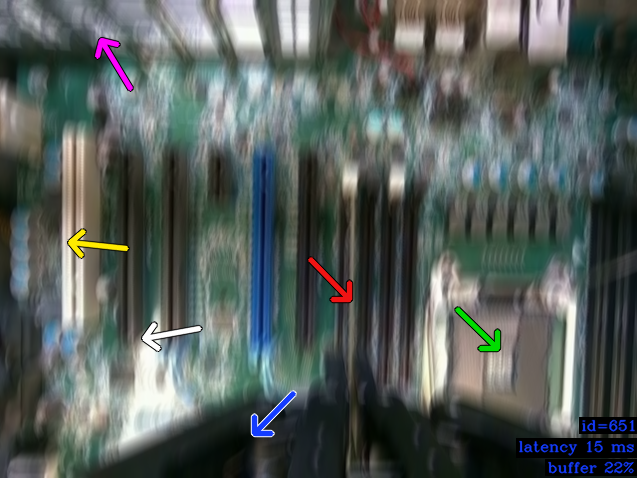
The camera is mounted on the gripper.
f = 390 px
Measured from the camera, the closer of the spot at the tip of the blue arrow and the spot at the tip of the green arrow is the spot at the tip of the blue arrow.
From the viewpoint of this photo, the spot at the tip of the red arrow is 7.2 inches away.
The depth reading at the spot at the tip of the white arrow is 7.3 inches.
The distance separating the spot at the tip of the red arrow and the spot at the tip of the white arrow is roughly 3.9 inches.
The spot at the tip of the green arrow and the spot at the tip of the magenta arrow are 9.0 inches apart.
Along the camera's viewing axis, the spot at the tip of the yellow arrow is 6.6 inches out.
